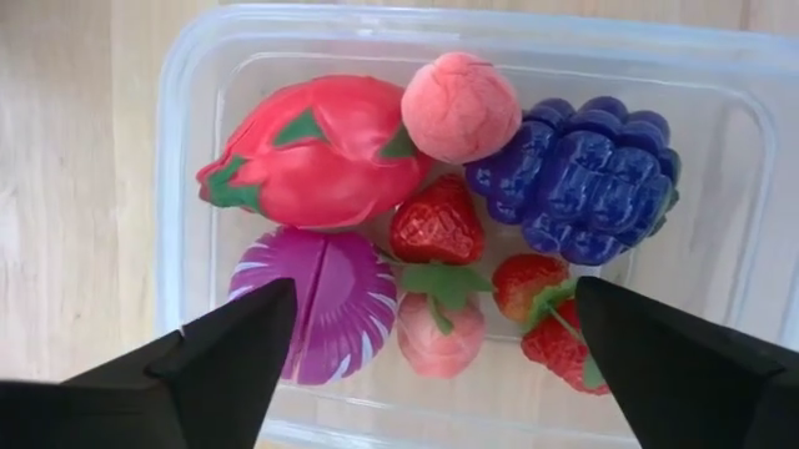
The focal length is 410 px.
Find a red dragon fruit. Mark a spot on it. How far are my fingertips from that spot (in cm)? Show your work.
Where the fingertips would meet: pixel (440, 299), depth ~ 11.0 cm
Red dragon fruit: pixel (320, 149), depth ~ 10.7 cm
Forward = object depth - fingertip depth = 10.7 - 11.0 = -0.3 cm
Right of the fingertips ~ -3.2 cm
Down from the fingertips ~ -4.0 cm
Straight-line distance = sqrt(forward**2 + right**2 + down**2) = sqrt((-0.3)**2 + (-3.2)**2 + (-4.0)**2) = 5.1 cm
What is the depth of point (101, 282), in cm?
17.8
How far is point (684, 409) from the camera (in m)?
0.071
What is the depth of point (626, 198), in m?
0.104
